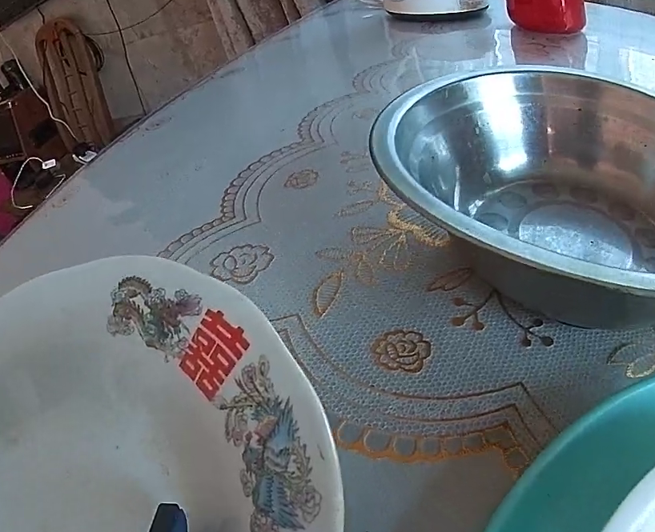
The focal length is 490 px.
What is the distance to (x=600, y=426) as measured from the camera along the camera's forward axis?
0.410ft

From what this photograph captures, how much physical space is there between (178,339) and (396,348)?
0.081 metres

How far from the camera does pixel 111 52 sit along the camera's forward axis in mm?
1515

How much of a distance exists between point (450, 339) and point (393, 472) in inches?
2.24

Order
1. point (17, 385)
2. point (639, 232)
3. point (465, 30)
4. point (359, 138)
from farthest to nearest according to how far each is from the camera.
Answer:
point (465, 30) → point (359, 138) → point (639, 232) → point (17, 385)

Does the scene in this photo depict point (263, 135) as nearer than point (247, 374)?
No

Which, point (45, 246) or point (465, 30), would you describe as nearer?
point (45, 246)

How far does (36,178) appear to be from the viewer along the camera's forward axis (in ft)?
5.407

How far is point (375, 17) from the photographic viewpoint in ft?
1.973

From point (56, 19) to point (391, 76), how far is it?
1.670m

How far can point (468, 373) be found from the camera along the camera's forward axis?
164 mm

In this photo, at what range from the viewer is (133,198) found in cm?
33.1

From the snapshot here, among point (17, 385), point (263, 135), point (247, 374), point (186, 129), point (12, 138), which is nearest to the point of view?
point (247, 374)

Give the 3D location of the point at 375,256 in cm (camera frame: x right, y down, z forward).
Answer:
(2.1, -0.5, 22.2)

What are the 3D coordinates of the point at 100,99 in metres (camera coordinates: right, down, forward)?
(-0.791, -0.660, 1.621)

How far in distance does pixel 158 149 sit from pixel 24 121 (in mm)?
1872

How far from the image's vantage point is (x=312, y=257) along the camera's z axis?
23.0cm

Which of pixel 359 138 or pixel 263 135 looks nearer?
pixel 359 138

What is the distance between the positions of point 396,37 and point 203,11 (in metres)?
1.013

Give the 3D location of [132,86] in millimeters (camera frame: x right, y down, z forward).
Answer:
(-651, -675, 1590)

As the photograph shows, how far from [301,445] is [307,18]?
70.9 centimetres

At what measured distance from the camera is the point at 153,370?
0.461 ft

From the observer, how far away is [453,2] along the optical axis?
0.512 m
